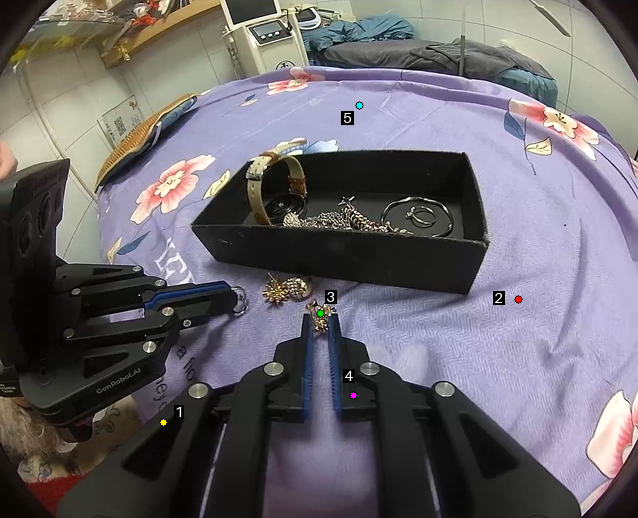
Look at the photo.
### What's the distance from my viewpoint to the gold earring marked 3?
Somewhere near 14.0 cm.

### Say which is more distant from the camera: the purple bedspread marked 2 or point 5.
Point 5 lies farther out.

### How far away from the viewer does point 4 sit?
7.1 cm or so.

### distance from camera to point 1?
The depth is 4.8 cm.

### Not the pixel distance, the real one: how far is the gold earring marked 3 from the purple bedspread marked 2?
It comes to 11.7 cm.

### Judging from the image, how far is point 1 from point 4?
That's roughly 6.0 cm.

